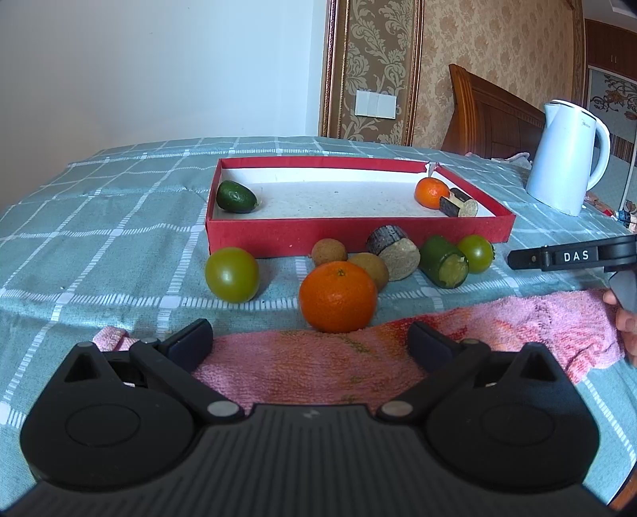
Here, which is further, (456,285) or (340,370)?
(456,285)

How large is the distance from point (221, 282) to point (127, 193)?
271mm

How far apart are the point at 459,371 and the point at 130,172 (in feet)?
1.69

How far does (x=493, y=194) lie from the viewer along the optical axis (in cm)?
45.5

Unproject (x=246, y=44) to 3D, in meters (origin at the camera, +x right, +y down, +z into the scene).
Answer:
(-0.197, -0.641, 0.741)

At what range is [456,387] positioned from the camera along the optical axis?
0.222 ft

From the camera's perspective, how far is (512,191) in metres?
0.50

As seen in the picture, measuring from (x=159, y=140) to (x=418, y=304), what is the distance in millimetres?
889

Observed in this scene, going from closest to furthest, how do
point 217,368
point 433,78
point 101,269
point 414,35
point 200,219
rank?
point 217,368 → point 101,269 → point 200,219 → point 414,35 → point 433,78

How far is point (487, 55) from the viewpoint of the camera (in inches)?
42.05

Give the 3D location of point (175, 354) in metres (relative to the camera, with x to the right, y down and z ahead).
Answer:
(-0.051, 0.039, 0.100)

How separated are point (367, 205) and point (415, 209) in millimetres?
62

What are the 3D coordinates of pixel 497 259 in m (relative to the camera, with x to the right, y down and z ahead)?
(0.188, 0.008, 0.255)

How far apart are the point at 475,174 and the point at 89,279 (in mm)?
682

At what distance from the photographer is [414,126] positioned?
1111 mm

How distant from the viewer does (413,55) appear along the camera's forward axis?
2.909 feet

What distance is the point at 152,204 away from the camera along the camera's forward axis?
307 millimetres

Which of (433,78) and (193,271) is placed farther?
(433,78)

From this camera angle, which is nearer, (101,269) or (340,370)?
(340,370)

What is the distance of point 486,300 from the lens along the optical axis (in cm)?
19.8

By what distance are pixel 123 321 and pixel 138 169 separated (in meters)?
0.37

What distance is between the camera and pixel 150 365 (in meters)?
0.07

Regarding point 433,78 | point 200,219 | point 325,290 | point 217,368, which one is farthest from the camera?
point 433,78
